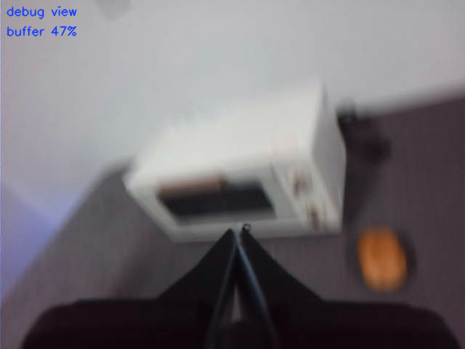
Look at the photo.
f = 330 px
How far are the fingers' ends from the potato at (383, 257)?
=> 40.7cm
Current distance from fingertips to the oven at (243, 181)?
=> 39.1cm
